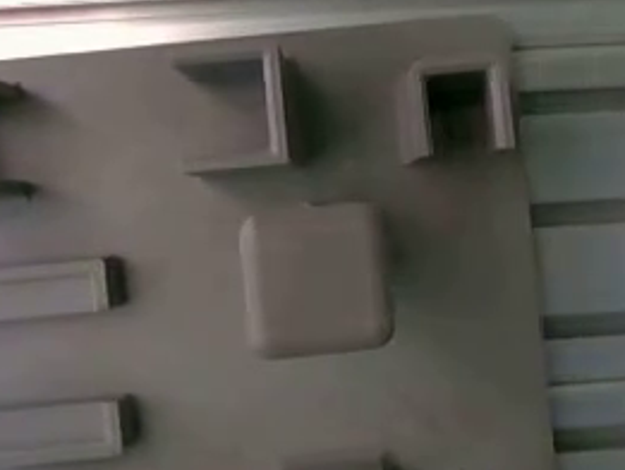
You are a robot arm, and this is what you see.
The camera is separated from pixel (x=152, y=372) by 33.0 cm.
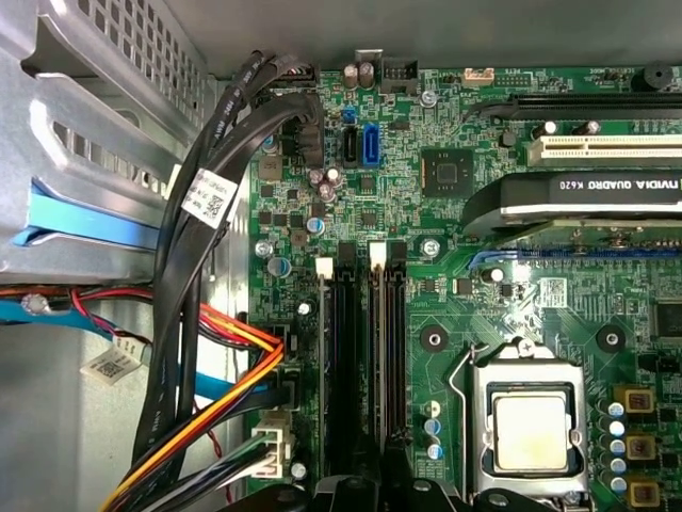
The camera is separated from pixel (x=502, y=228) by 14.0 cm.
